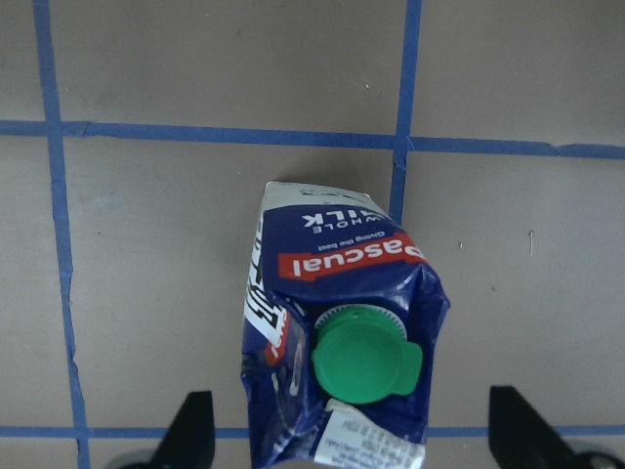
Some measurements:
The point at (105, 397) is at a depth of 36 cm.
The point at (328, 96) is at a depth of 31 cm.
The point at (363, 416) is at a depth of 15 cm.
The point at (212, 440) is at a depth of 15 cm.
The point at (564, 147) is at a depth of 33 cm.
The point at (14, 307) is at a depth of 33 cm.
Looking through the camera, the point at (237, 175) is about 32 cm away.
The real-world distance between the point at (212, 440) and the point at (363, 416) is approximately 5 cm.
